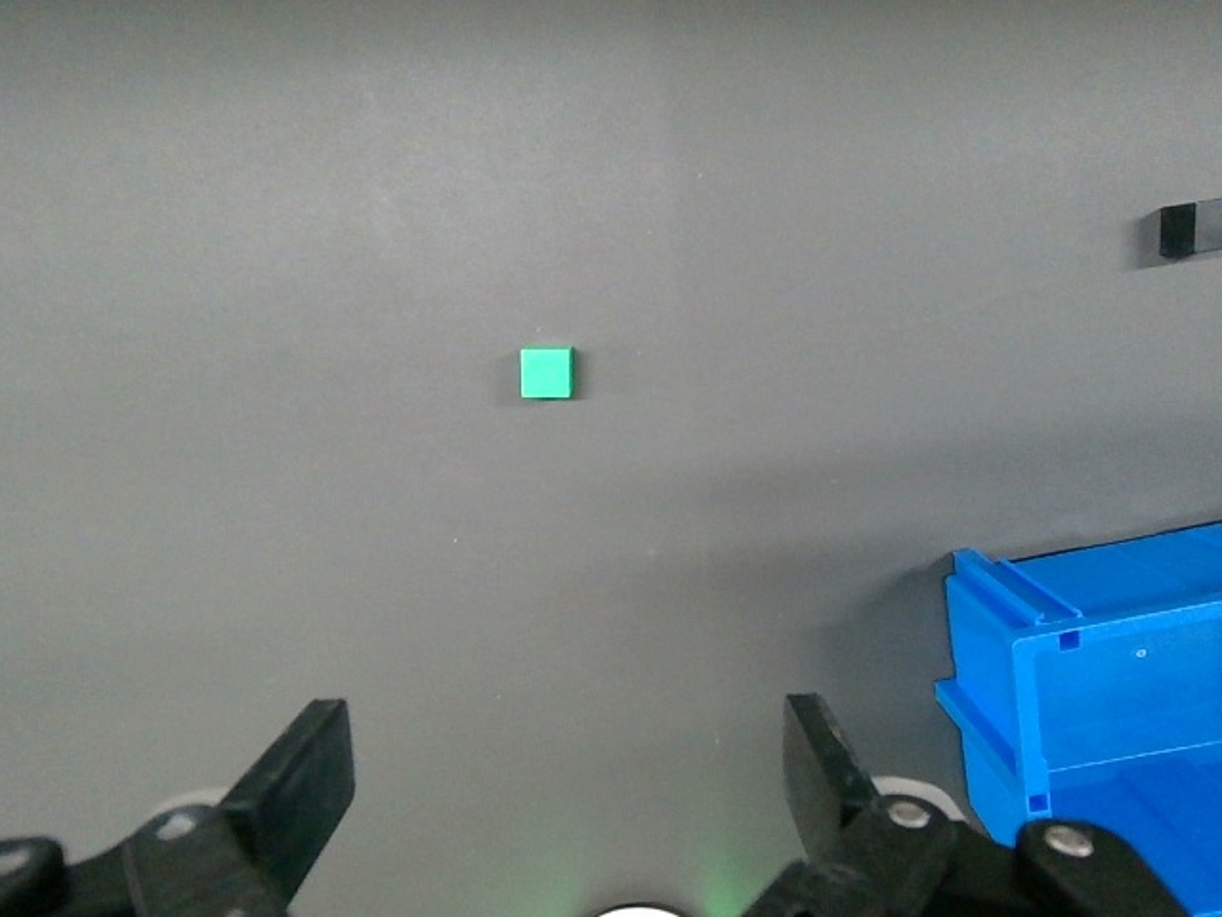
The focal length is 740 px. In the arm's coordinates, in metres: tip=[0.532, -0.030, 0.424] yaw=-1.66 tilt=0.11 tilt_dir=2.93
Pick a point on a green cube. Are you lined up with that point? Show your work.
Green cube: pixel (545, 363)
Spot straight below the gripper: (610, 438)
Offset right in the picture ≈ -0.046 m
Offset up in the picture ≈ 0.061 m
Picture right, in the arm's axes = (cos(yaw), sin(yaw)) = (cos(-1.66), sin(-1.66)) = (-0.089, -0.996)
Picture up, in the arm's axes = (-sin(yaw), cos(yaw)) = (0.996, -0.089)
Move = offset right · picture right + offset up · picture up = -0.046 · (-0.089, -0.996) + 0.061 · (0.996, -0.089) = (0.065, 0.040) m
Goal = tip + move = (0.532, -0.030) + (0.065, 0.040) = (0.597, 0.010) m
Distance to move = √(0.065² + 0.040²) = 0.076 m
Lined up (within 0.02 m)? 0.076 ≥ 0.02, so no
